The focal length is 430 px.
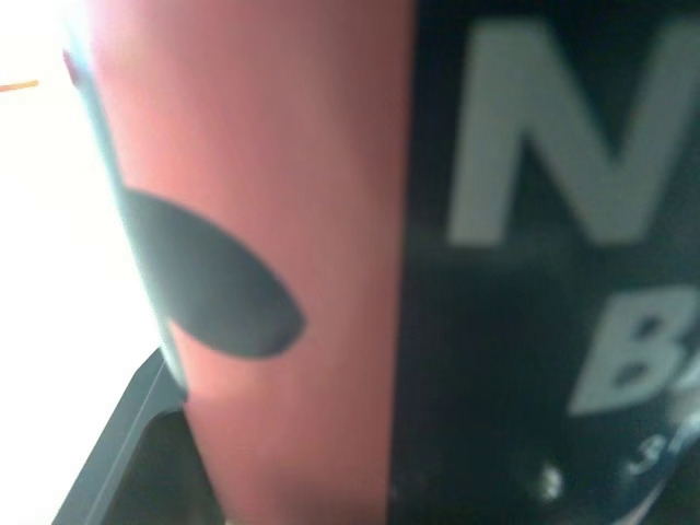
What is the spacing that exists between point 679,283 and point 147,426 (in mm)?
87

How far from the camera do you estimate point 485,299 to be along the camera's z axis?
0.062 metres

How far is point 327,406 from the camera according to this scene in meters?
0.080

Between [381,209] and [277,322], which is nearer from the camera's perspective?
[381,209]

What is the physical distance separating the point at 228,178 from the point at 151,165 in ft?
0.048

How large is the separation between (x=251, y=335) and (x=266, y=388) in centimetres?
1.2

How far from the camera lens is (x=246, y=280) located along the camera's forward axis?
2.78 inches

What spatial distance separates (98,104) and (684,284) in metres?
0.093

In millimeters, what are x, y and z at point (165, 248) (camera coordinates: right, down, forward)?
(-31, -2, 74)

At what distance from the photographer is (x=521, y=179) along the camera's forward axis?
0.178 feet

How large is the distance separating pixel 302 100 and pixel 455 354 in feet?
0.149

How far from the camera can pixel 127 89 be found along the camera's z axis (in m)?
0.061

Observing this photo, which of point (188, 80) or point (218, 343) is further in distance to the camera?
point (218, 343)

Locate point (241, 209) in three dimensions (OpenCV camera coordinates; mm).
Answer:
(-16, -8, 63)

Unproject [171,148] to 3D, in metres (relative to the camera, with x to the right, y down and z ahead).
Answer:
(-0.026, -0.017, 0.063)

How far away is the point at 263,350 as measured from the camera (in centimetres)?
7.8

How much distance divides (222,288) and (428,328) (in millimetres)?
35

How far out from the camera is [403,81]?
4.9 centimetres

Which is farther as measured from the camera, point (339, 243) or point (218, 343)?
point (218, 343)

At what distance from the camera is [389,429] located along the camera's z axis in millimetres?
83

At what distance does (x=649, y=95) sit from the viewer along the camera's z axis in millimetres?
50
